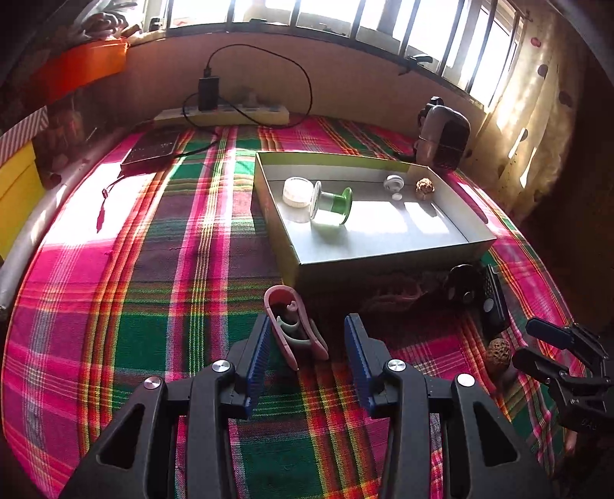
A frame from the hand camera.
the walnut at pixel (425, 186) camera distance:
0.26 meters
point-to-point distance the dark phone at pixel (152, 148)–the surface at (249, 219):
0.20 meters
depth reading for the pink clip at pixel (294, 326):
0.13 meters
